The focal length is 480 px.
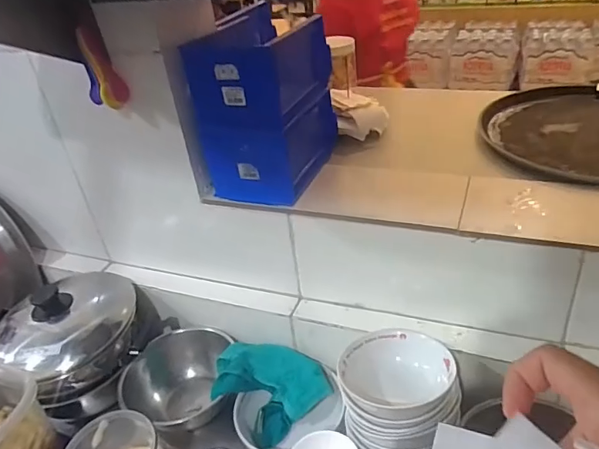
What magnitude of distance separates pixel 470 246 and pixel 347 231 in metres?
0.17

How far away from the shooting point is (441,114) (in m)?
0.89

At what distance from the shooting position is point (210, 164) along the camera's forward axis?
721 mm

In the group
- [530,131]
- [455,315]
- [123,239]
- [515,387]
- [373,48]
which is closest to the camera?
[515,387]

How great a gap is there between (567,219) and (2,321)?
0.89 meters

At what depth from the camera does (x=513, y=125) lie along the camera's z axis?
2.732ft

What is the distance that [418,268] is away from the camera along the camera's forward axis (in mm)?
685

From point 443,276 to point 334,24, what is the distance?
0.94 metres

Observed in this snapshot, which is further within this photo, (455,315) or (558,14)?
(558,14)

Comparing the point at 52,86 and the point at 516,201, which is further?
the point at 52,86

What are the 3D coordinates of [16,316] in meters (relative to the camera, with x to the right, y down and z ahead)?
(-0.477, 0.155, 0.846)

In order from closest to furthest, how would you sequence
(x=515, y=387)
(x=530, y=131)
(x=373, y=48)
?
(x=515, y=387)
(x=530, y=131)
(x=373, y=48)

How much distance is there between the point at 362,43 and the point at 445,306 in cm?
100.3

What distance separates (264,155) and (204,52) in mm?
155

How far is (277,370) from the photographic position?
0.77 meters

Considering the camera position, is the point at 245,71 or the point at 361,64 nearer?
the point at 245,71

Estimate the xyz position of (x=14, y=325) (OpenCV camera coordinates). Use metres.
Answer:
(-0.476, 0.169, 0.838)

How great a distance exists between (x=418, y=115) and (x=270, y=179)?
371mm

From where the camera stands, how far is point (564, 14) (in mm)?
2040

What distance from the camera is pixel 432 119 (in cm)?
88.3

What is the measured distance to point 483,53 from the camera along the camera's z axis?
196.9 centimetres

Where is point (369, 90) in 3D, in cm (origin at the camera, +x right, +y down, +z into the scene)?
(15.4, -29.3, 103.3)

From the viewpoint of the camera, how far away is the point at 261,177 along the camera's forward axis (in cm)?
70.2
